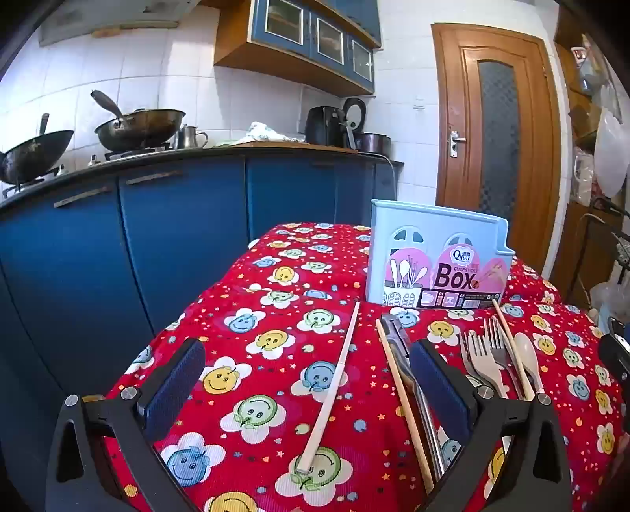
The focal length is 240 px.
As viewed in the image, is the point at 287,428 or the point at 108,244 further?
the point at 108,244

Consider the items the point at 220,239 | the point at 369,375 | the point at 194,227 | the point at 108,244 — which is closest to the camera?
the point at 369,375

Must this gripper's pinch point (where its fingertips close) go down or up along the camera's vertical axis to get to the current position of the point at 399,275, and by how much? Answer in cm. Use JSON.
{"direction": "up", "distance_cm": 2.9}

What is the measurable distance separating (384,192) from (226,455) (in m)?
1.53

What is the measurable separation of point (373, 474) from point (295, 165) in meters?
0.88

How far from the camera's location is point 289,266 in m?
0.34

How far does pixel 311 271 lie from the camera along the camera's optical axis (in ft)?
1.09

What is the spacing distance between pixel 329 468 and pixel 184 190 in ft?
2.11

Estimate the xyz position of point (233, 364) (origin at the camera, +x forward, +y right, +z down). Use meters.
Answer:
(0.176, -0.060, 0.075)

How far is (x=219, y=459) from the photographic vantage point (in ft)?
0.33

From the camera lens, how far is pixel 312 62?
926mm

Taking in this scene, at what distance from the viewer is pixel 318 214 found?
1.00 metres

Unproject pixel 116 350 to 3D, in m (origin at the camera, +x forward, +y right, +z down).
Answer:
(0.489, -0.536, 0.224)

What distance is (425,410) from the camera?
0.13m

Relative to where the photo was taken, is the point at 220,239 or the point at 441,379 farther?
the point at 220,239

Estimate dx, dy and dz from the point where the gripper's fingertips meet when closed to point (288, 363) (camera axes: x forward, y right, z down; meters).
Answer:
(0.050, -0.016, 0.039)

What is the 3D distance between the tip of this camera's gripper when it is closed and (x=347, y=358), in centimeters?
7.2

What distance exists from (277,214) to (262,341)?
67.7 cm

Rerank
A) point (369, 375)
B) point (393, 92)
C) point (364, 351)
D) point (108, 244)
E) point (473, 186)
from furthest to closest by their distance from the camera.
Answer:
point (393, 92) > point (473, 186) > point (108, 244) > point (364, 351) > point (369, 375)

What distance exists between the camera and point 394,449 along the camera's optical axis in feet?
0.36

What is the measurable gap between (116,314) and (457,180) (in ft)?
5.87

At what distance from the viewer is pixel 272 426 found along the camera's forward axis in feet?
0.42

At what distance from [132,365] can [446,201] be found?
1.68 m

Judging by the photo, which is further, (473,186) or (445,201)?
(445,201)

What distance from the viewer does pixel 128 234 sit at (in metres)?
0.47

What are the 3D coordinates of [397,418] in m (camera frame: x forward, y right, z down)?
(0.130, 0.057, 0.097)

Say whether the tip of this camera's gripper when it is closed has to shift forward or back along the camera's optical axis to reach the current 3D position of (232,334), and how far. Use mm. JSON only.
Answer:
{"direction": "forward", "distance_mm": 81}
